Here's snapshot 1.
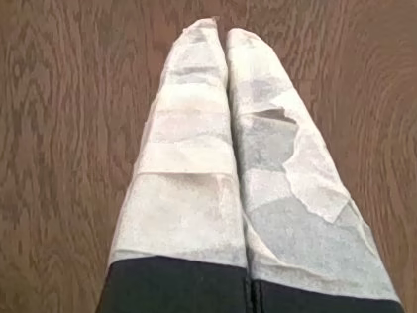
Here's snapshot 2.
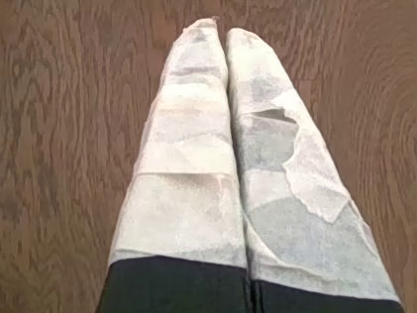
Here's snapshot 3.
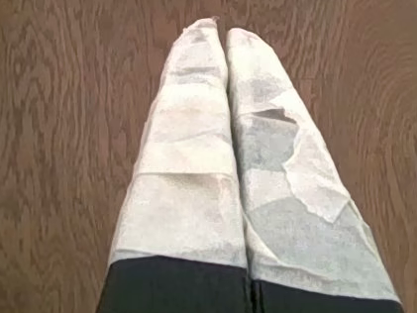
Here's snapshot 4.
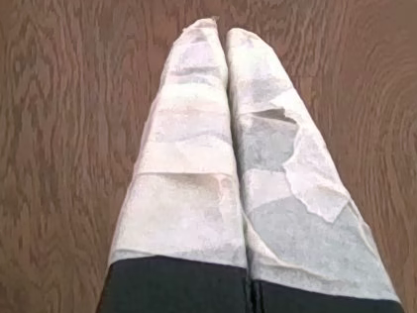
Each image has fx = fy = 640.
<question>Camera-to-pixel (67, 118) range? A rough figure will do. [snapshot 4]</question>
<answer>74 centimetres.</answer>
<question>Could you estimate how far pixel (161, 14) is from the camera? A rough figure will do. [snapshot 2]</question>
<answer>78 centimetres.</answer>
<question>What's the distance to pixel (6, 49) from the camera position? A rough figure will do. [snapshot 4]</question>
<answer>75 centimetres.</answer>
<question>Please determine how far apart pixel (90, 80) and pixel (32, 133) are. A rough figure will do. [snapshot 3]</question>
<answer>9 centimetres.</answer>
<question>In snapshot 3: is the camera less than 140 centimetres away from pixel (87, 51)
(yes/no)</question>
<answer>Yes.</answer>
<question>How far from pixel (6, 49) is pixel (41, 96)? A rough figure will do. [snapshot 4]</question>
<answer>8 centimetres.</answer>
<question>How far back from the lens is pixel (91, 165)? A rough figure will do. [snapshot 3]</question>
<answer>74 centimetres.</answer>
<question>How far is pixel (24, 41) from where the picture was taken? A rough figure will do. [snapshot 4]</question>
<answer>76 centimetres.</answer>
